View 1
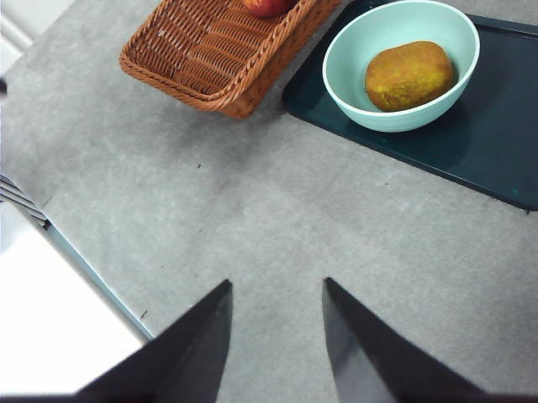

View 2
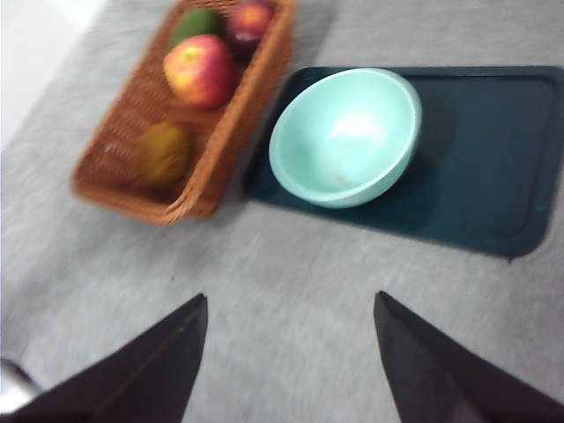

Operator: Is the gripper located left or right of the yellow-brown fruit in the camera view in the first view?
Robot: Left
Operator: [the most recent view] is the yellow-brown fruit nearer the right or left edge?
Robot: Left
